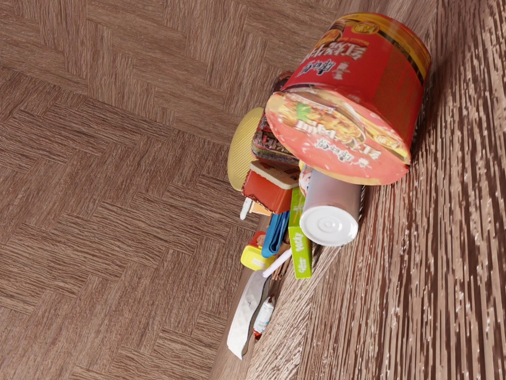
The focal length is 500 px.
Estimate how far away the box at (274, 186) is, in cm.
91.7
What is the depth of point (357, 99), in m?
0.412
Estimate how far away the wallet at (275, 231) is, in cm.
105.5
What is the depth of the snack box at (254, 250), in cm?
121.6
